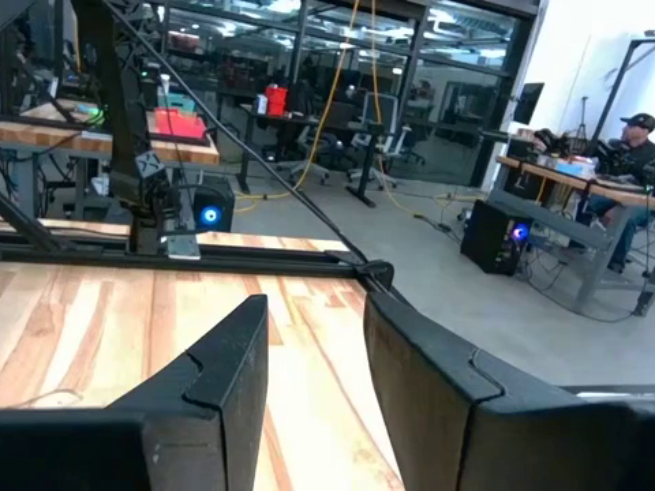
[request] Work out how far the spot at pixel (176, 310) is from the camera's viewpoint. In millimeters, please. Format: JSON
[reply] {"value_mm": 582}
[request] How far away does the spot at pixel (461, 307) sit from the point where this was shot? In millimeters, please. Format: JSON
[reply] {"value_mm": 2874}
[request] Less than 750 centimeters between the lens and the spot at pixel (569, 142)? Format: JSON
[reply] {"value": true}
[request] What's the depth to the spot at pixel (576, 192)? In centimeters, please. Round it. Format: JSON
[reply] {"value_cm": 356}
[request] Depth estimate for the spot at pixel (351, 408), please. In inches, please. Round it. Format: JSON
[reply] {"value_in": 19}
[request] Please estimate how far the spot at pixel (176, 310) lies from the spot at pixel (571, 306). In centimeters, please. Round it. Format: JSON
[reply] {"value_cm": 324}
